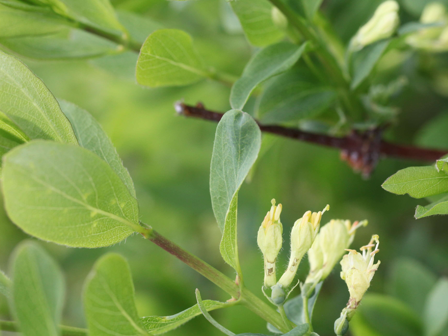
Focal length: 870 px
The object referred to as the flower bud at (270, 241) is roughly 15 millimetres long.
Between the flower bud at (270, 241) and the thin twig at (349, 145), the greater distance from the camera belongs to the thin twig.
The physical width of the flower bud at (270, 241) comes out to 4 millimetres.
